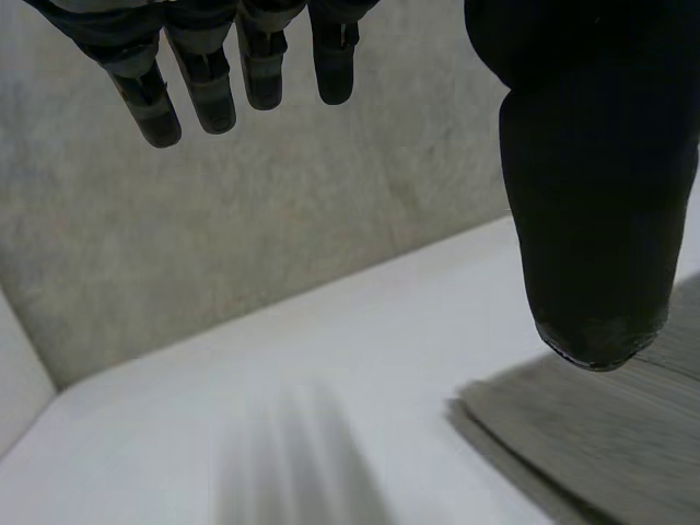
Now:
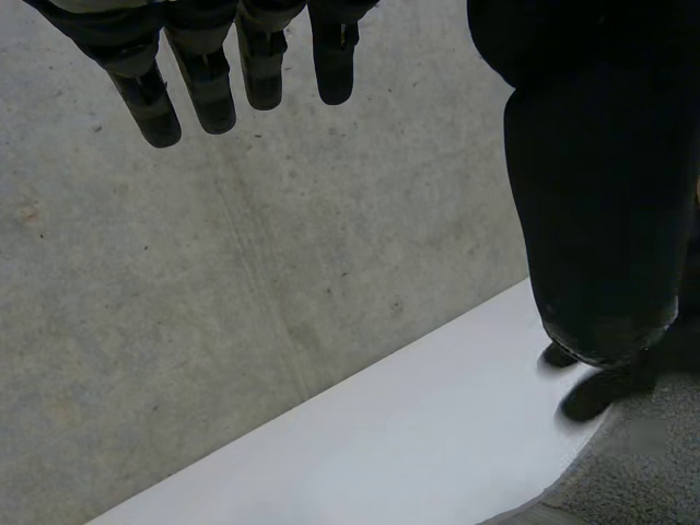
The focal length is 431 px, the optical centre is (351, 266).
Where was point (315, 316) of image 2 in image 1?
[416, 174]
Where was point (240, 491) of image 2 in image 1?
[341, 309]
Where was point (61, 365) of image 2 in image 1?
[189, 190]
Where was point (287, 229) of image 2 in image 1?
[395, 81]
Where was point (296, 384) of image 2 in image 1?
[393, 239]
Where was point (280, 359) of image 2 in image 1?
[379, 212]
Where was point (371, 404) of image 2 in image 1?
[467, 254]
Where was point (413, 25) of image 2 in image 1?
out of view
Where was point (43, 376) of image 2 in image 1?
[174, 197]
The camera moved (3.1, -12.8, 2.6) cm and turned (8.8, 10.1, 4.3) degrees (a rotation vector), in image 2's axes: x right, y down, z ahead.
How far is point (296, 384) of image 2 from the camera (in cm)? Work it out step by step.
Match in image 1: (393, 239)
Lens distortion: small
Without the rotation = (393, 239) rotated by (-8.8, -10.1, -4.3) degrees = (317, 305)
Disparity in y = 305 - 384 = -79 px
Pixels from centre = 305 - 266 = 39 px
Depth = (focal length × move down - pixels from centre × move ahead) / disparity = (431 × (-12.8) - 39 × 2.6) / (-79) = (-5516.8 - 101.4) / (-79) = -5618.2 / (-79) = 71.1 cm
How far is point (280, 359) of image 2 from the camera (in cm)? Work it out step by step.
Match in image 1: (379, 212)
Lens distortion: small
Without the rotation = (379, 212) rotated by (-8.8, -10.1, -4.3) degrees = (301, 279)
Disparity in y = 279 - 359 = -80 px
Pixels from centre = 279 - 266 = 13 px
Depth = (focal length × move down - pixels from centre × move ahead) / disparity = (431 × (-12.8) - 13 × 2.6) / (-80) = (-5516.8 - 33.8) / (-80) = -5550.6 / (-80) = 69.4 cm
